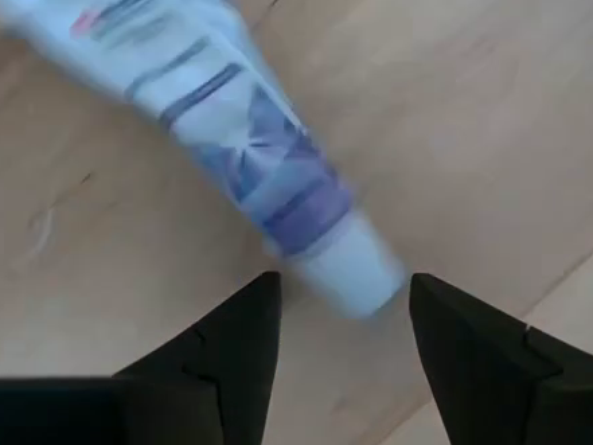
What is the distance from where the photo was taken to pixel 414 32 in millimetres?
100

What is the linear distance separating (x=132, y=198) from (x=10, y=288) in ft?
0.116

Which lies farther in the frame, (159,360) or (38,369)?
(38,369)

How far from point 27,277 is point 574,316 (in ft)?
0.485

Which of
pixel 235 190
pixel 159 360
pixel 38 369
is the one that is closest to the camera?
pixel 159 360

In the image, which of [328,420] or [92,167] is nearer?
[92,167]

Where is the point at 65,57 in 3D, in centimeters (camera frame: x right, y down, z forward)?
(-4.3, -3.1, 8.1)

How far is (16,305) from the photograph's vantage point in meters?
0.103

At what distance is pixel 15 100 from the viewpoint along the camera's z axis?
0.092 meters

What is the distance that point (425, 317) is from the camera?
0.309 ft

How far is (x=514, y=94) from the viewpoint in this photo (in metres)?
0.107

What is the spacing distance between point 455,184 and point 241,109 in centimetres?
6.0

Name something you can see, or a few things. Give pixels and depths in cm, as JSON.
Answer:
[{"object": "small white tube", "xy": [211, 124], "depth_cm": 8.2}]

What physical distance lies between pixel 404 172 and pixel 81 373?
0.095 meters

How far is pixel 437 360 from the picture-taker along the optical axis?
8.9cm

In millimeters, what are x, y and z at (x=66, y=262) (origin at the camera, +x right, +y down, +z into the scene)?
(-53, 9, 102)

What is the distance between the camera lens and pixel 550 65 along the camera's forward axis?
10.7 centimetres

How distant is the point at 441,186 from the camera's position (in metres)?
0.110
